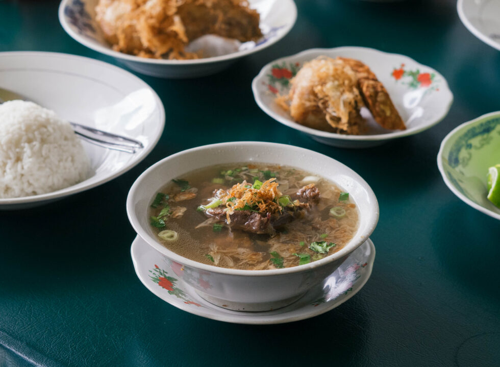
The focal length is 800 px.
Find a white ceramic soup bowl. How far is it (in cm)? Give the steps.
Location: (251, 280)
Endpoints: (128, 215), (371, 231)
Size in pixels = √((371 − 128)² + (231 − 215)²) = 244 px
Physical size ≈ 14.7 cm
Distance = focal length × physical size / size in pixels = 800 × 14.7 / 244 = 48.2 cm
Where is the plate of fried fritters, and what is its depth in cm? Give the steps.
Location: (351, 94)
Endpoints: (252, 88), (452, 100)
Size in pixels = √((452 − 252)² + (100 − 88)²) = 200 px
Physical size ≈ 17.3 cm
Distance = focal length × physical size / size in pixels = 800 × 17.3 / 200 = 69.2 cm
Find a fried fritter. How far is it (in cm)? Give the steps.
Location: (339, 97)
Endpoints: (278, 96), (395, 107)
Size in pixels = √((395 − 278)² + (107 − 96)²) = 118 px
Physical size ≈ 9.8 cm
Distance = focal length × physical size / size in pixels = 800 × 9.8 / 118 = 66.4 cm
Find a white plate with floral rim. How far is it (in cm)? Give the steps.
Location: (296, 311)
Endpoints: (141, 280), (359, 289)
Size in pixels = √((359 − 141)² + (289 − 280)²) = 218 px
Physical size ≈ 13.3 cm
Distance = focal length × physical size / size in pixels = 800 × 13.3 / 218 = 48.8 cm
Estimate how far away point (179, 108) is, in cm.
74.1
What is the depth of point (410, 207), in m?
0.612
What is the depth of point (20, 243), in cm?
56.0
